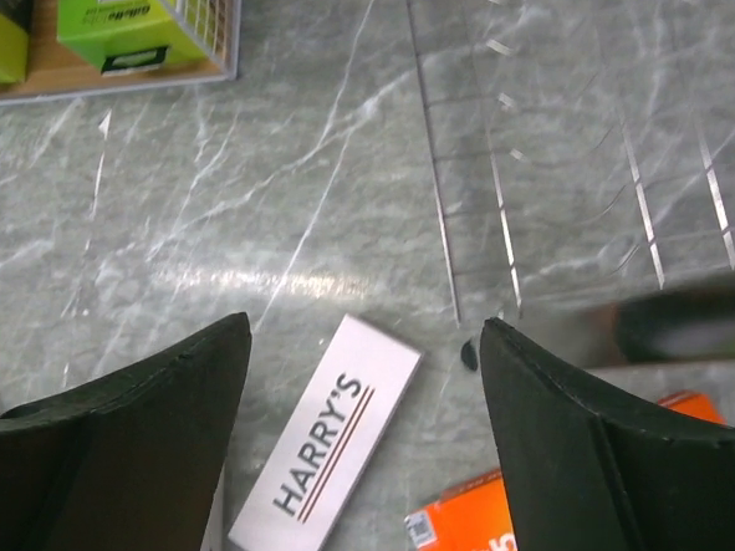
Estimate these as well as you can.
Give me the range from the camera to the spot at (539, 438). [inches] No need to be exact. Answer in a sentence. From the viewpoint of this photo, the spot at (539, 438) is 4 in away.
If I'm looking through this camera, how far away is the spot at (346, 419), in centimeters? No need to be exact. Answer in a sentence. The spot at (346, 419) lies at roughly 31 cm from the camera.
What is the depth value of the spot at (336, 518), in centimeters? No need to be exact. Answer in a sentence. The depth of the spot at (336, 518) is 31 cm.
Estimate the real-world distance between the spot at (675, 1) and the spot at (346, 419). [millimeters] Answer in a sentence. Taking depth into account, the spot at (675, 1) and the spot at (346, 419) are 372 mm apart.
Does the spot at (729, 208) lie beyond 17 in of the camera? no
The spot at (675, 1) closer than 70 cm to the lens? yes
